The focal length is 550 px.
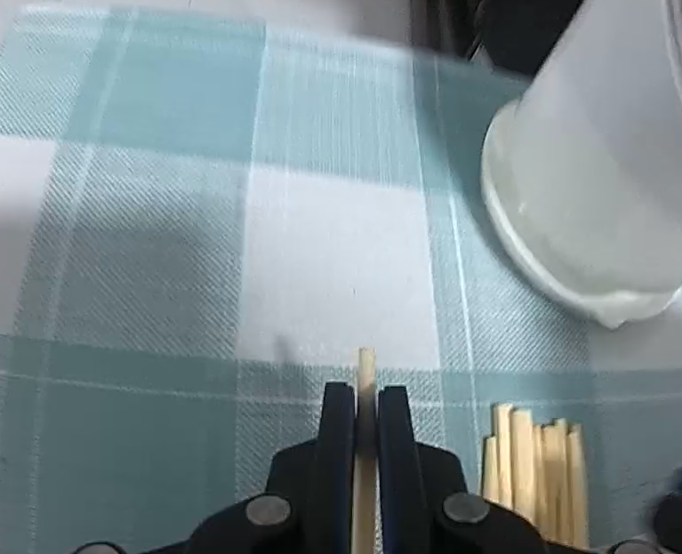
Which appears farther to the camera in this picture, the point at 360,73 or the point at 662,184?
the point at 360,73

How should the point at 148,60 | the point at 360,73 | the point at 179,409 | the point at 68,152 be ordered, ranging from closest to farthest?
1. the point at 179,409
2. the point at 68,152
3. the point at 148,60
4. the point at 360,73

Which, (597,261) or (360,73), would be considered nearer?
(597,261)

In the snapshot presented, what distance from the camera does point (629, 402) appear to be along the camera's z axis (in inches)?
8.16

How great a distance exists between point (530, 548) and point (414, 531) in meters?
0.02

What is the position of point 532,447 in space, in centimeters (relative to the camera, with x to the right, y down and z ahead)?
(6.9, 6.2, 18.4)

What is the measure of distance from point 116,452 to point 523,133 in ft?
0.58

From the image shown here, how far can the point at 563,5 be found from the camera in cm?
38.2

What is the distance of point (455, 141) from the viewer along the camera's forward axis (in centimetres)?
23.5

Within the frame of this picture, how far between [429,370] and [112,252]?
0.379 ft

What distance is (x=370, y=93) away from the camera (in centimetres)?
23.2

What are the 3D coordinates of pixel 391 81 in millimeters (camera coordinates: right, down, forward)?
(23, -89, 238)

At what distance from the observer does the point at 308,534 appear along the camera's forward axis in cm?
7.6

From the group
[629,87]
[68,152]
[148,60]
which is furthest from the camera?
[148,60]

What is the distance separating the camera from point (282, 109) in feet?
0.70

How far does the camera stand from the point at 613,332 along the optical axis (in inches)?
8.63

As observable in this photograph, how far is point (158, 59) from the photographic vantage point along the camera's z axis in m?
0.21

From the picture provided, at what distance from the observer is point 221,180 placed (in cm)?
19.5

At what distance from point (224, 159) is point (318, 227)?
0.143 ft

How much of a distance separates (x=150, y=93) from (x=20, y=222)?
7.3 cm

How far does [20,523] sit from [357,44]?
0.24 metres

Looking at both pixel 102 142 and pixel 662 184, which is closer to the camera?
pixel 662 184

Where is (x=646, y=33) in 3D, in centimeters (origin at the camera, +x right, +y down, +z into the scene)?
(8.4, -6.7, 12.3)
